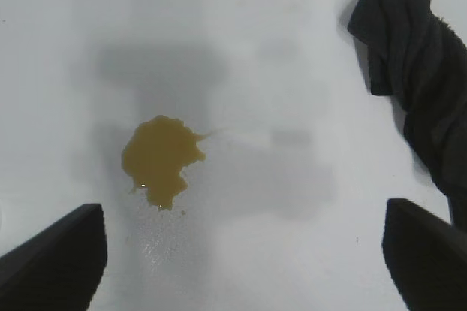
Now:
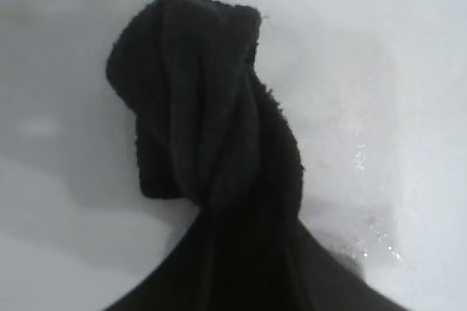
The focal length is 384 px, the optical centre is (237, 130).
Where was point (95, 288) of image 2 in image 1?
[348, 147]
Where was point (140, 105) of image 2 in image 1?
[371, 39]
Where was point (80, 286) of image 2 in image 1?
[340, 147]
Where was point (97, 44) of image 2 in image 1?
[336, 21]
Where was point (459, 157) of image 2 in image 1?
out of view
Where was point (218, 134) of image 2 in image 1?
[418, 40]
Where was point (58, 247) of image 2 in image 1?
[326, 128]
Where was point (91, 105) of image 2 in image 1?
[336, 53]
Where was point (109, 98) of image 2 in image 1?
[345, 47]
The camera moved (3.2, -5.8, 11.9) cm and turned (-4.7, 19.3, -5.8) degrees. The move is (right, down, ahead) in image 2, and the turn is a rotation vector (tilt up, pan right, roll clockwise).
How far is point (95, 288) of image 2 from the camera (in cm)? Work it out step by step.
Match in image 1: (348, 147)
Lens distortion: small
Corrected for the turn = (348, 147) rotated by (4.7, -19.3, 5.8) degrees = (215, 119)
Disparity in y = 119 − 288 = -169 px
Pixels from centre = 119 − 130 = -11 px
Depth = (focal length × move down − pixels from centre × move ahead) ÷ disparity = (384 × (-5.8) − (-11) × 11.9) ÷ (-169) = (-2227.2 − (-130.9)) ÷ (-169) = -2096.3 ÷ (-169) = 12.4 cm
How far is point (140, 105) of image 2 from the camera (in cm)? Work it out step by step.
Match in image 1: (371, 39)
Lens distortion: small
Corrected for the turn = (371, 39) rotated by (4.7, -19.3, 5.8) degrees = (248, 19)
Disparity in x = 248 − 140 = 108 px
Pixels from centre = 248 − 237 = 11 px
Depth = (focal length × move right − pixels from centre × move ahead) ÷ disparity = (384 × 3.2 − 11 × 11.9) ÷ 108 = (1228.8 − 130.9) ÷ 108 = 1097.9 ÷ 108 = 10.2 cm
